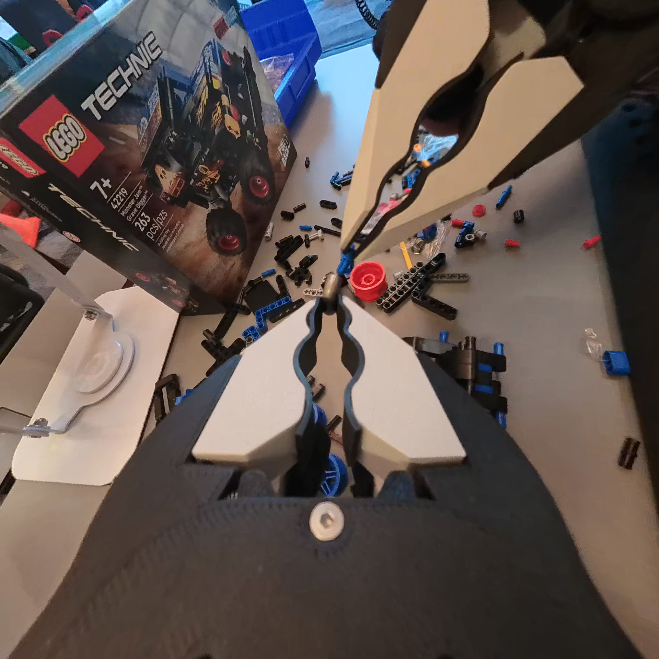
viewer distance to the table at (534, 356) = 7 inches
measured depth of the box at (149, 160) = 8 inches
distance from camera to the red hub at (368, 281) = 10 inches
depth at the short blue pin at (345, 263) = 5 inches
